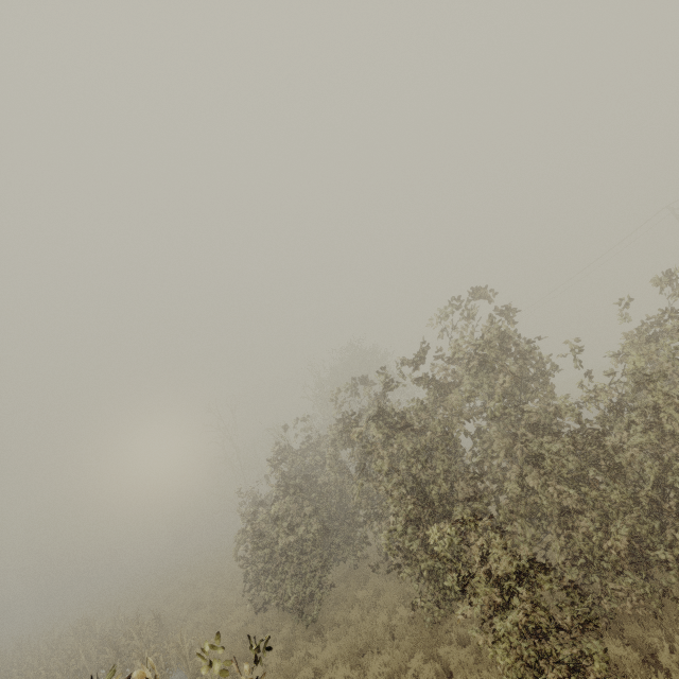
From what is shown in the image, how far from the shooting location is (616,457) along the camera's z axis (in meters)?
6.55

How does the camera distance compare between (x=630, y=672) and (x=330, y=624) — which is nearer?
(x=630, y=672)

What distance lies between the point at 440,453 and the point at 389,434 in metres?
1.35

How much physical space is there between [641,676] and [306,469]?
12977mm

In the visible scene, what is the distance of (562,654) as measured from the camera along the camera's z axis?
4562 millimetres

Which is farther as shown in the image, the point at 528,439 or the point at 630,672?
the point at 528,439

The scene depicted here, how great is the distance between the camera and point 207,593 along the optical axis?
789 inches

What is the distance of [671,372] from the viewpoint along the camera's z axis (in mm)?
8234

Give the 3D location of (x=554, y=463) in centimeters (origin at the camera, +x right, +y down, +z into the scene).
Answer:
(442, 254, 698)

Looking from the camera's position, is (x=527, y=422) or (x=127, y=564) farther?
(x=127, y=564)

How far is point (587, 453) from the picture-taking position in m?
6.89

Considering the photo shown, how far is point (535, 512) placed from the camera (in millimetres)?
7656

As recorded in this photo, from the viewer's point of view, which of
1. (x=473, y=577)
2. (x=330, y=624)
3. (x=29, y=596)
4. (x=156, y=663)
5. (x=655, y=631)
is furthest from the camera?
(x=29, y=596)

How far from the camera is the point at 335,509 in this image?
14352mm

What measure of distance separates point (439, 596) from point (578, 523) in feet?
10.5

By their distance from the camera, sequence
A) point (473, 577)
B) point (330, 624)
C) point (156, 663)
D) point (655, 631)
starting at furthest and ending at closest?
point (156, 663) → point (330, 624) → point (655, 631) → point (473, 577)

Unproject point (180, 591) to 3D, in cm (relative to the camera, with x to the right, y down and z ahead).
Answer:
(-1127, 1791, 2412)

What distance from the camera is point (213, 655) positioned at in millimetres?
10953

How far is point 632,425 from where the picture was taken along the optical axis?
6.82 m
